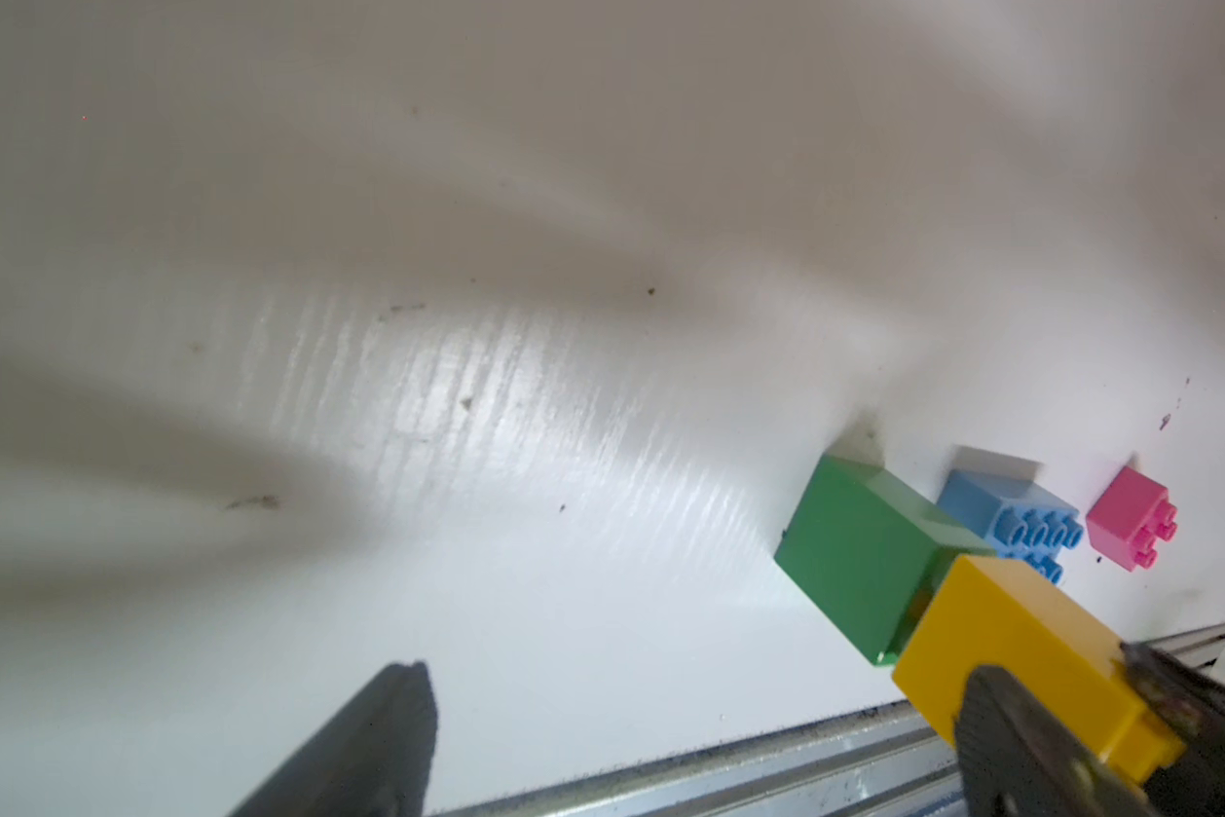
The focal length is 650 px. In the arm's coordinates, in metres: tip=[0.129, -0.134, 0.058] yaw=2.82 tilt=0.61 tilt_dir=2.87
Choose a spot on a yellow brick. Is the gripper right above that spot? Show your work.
Yellow brick: pixel (1001, 617)
Spot straight below the gripper: (560, 510)
Offset right in the picture ~ 0.073 m
Offset up in the picture ~ -0.024 m
Picture right, in the arm's axes = (cos(yaw), sin(yaw)) = (cos(2.82), sin(2.82)) = (-0.949, 0.316)
Picture up, in the arm's axes = (-sin(yaw), cos(yaw)) = (-0.316, -0.949)
Move = offset right * picture right + offset up * picture up = 0.073 * (-0.949, 0.316) + (-0.024) * (-0.316, -0.949) = (-0.062, 0.046) m
New position = tip + move = (0.129, -0.134) + (-0.062, 0.046) = (0.067, -0.088) m
Distance to move = sqrt((-0.062)**2 + 0.046**2) = 0.077 m
Lined up (within 0.02 m)? 0.077 >= 0.02, so no
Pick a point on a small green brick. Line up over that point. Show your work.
Small green brick: pixel (871, 544)
Spot straight below the gripper: (560, 510)
Offset right in the picture ~ 0.070 m
Offset up in the picture ~ -0.027 m
Picture right, in the arm's axes = (cos(yaw), sin(yaw)) = (cos(2.82), sin(2.82)) = (-0.949, 0.316)
Picture up, in the arm's axes = (-sin(yaw), cos(yaw)) = (-0.316, -0.949)
Move = offset right * picture right + offset up * picture up = 0.070 * (-0.949, 0.316) + (-0.027) * (-0.316, -0.949) = (-0.058, 0.048) m
New position = tip + move = (0.129, -0.134) + (-0.058, 0.048) = (0.071, -0.086) m
Distance to move = sqrt((-0.058)**2 + 0.048**2) = 0.075 m
Lined up already (within 0.02 m)? 0.075 >= 0.02, so no
